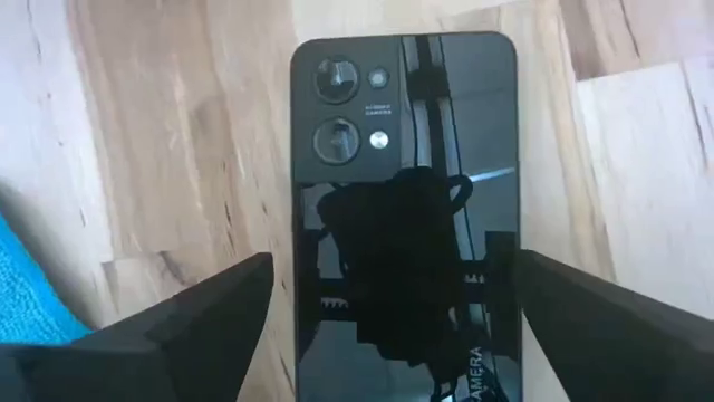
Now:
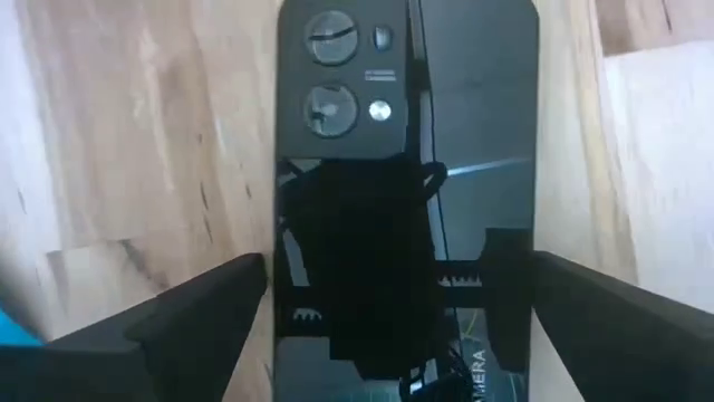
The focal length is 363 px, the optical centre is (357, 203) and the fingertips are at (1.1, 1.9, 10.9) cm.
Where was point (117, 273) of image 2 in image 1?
[157, 279]
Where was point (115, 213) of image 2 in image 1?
[155, 229]
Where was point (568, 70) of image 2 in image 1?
[544, 95]
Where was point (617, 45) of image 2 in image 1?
[588, 71]
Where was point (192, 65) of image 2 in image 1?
[217, 104]
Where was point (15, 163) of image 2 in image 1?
[78, 189]
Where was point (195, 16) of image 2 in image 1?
[219, 64]
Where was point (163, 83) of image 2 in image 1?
[192, 119]
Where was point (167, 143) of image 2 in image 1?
[196, 170]
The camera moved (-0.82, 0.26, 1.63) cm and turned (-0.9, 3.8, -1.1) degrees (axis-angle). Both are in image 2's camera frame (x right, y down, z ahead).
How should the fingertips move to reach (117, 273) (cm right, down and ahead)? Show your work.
Match in image 1: (157, 279)
Lens distortion: small
Without the rotation = (157, 279) rotated by (0.9, -3.8, 1.1) degrees = (124, 272)
Parallax in x = 124 - 117 = 7 px, too small to triangulate
Depth by eye ≈ 10.8 cm
Right of the camera = (x - centre x) · depth / focal length = (117 - 357) · 10.8 / 363 = -7.1 cm
Down from the camera = (y - centre y) · depth / focal length = (273 - 203) · 10.8 / 363 = 2.1 cm
Offset = (right, down, depth) - fingertips = (-7.1, 2.1, 10.8) - (1.1, 1.9, 10.9) = (-8.2, 0.2, -0.1) cm
Would closing now pinch that exact spot? no
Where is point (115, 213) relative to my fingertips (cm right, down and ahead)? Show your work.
Match in image 1: (155, 229)
Lens distortion: small
Without the rotation = (155, 229) rotated by (0.9, -3.8, 1.1) degrees = (122, 220)
Parallax in x = 122 - 115 = 7 px, too small to triangulate
Depth by eye ≈ 10.8 cm
Right of the camera = (x - centre x) · depth / focal length = (115 - 357) · 10.8 / 363 = -7.2 cm
Down from the camera = (y - centre y) · depth / focal length = (213 - 203) · 10.8 / 363 = 0.3 cm
Offset = (right, down, depth) - fingertips = (-7.2, 0.3, 10.8) - (1.1, 1.9, 10.9) = (-8.3, -1.6, -0.1) cm
Would closing now pinch that exact spot? no
